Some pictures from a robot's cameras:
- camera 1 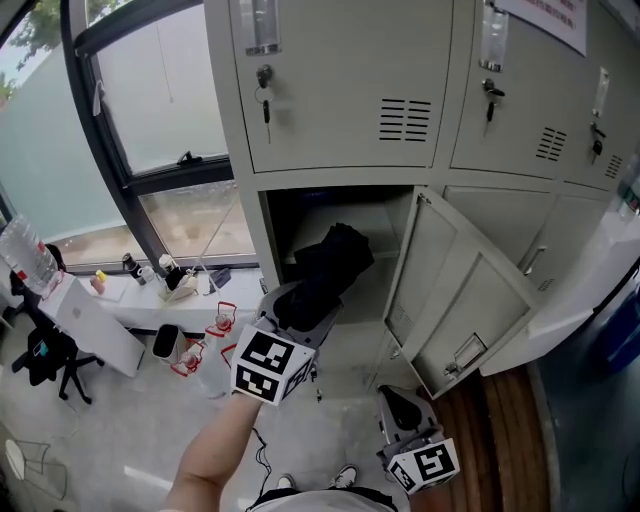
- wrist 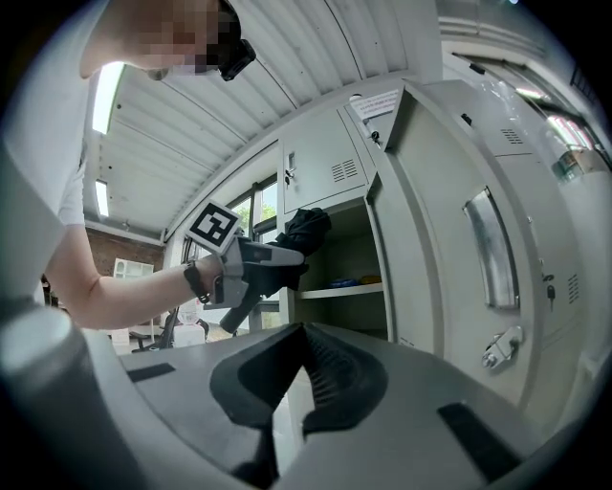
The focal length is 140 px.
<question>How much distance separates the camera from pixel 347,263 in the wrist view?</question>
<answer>around 69.1 cm</answer>
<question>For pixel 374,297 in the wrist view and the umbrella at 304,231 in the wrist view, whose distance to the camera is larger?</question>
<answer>pixel 374,297 in the wrist view</answer>
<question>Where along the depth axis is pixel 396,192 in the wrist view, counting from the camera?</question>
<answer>around 18.5 cm</answer>
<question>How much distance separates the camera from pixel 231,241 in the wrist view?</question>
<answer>around 19.1 cm</answer>
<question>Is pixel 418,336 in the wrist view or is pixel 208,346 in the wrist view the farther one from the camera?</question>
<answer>pixel 418,336 in the wrist view</answer>
